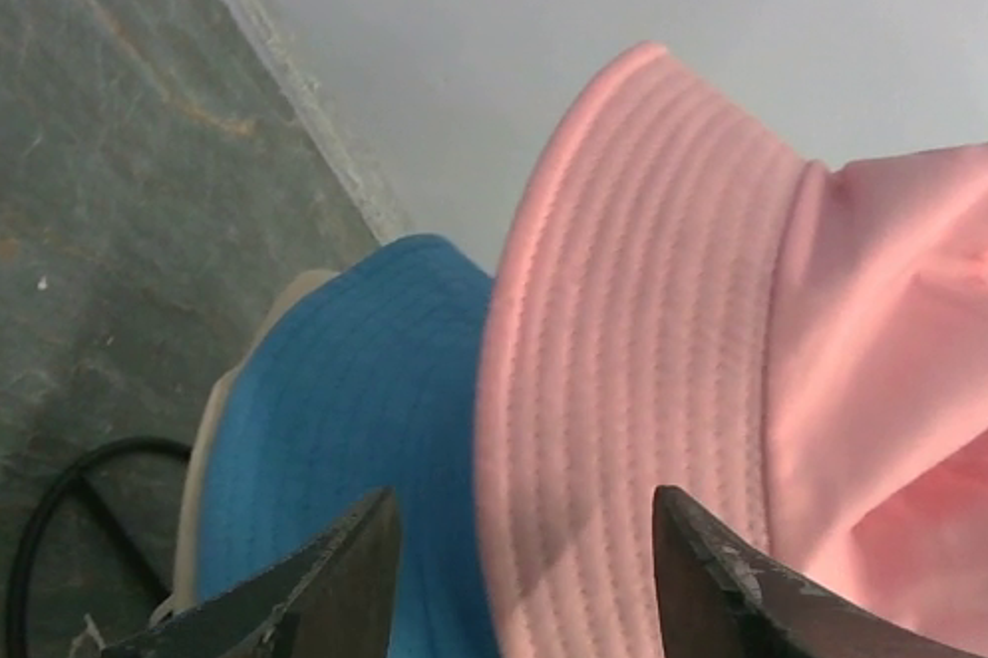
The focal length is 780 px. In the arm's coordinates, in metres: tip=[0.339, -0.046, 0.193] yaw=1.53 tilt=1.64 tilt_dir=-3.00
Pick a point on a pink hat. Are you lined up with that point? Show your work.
Pink hat: at (887, 360)
Where the gripper would land, going straight down: left of the picture
Error right in the picture ~ 0.039 m
Error up in the picture ~ 0.054 m
Picture right, in the arm's axes = (cos(yaw), sin(yaw)) = (cos(1.53), sin(1.53)) = (0.041, 0.999)
Picture up, in the arm's axes = (-sin(yaw), cos(yaw)) = (-0.999, 0.041)
Move = error right * picture right + error up * picture up = 0.039 * (0.041, 0.999) + 0.054 * (-0.999, 0.041) = (-0.052, 0.041) m
Goal = tip + move = (0.339, -0.046) + (-0.052, 0.041) = (0.287, -0.005) m
Distance to move = sqrt((-0.052)**2 + 0.041**2) = 0.066 m
Lined up (within 0.02 m)? 0.066 >= 0.02, so no
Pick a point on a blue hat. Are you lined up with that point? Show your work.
Blue hat: at (352, 400)
Where the gripper would land, going straight down: left of the picture
Error right in the picture ~ 0.006 m
Error up in the picture ~ 0.062 m
Picture right, in the arm's axes = (cos(yaw), sin(yaw)) = (cos(1.53), sin(1.53)) = (0.041, 0.999)
Picture up, in the arm's axes = (-sin(yaw), cos(yaw)) = (-0.999, 0.041)
Move = error right * picture right + error up * picture up = 0.006 * (0.041, 0.999) + 0.062 * (-0.999, 0.041) = (-0.062, 0.009) m
Goal = tip + move = (0.339, -0.046) + (-0.062, 0.009) = (0.277, -0.037) m
Distance to move = sqrt((-0.062)**2 + 0.009**2) = 0.063 m
Lined up (within 0.02 m)? 0.063 >= 0.02, so no
